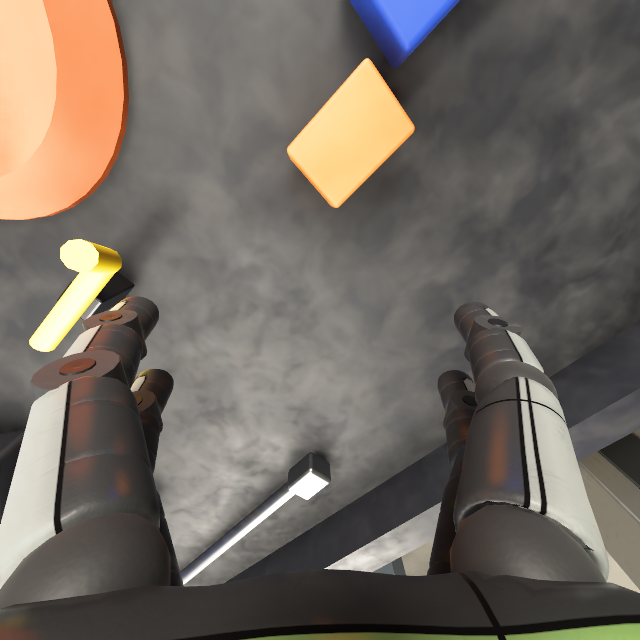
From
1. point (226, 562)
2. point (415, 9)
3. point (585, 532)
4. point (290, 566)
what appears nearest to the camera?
point (585, 532)

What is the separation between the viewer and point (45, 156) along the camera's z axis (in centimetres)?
18.7

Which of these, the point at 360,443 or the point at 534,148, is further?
the point at 360,443

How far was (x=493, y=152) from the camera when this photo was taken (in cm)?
21.7

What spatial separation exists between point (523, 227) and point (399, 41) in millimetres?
171

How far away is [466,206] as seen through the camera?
0.763 feet

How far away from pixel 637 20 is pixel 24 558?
37.4cm

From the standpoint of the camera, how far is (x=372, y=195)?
22.6 centimetres

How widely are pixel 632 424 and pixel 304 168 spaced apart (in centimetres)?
37.1

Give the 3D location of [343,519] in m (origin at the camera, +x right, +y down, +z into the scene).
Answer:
(0.031, 0.262, 0.370)

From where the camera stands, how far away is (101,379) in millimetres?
66

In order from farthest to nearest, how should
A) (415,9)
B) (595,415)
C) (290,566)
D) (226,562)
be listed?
(226,562)
(290,566)
(595,415)
(415,9)

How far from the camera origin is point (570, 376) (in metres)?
0.292

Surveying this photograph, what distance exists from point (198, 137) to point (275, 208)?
72mm

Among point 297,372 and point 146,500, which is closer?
point 146,500

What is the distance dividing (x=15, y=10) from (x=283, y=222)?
18.2cm

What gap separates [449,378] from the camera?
0.138m

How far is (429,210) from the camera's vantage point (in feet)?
0.763

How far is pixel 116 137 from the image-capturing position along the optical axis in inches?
7.83

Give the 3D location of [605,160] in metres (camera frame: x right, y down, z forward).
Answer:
(0.226, -0.126, 0.223)

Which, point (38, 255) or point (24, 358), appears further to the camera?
point (24, 358)

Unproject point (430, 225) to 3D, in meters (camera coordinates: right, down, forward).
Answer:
(0.093, -0.080, 0.238)

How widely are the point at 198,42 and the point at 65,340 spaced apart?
0.272m
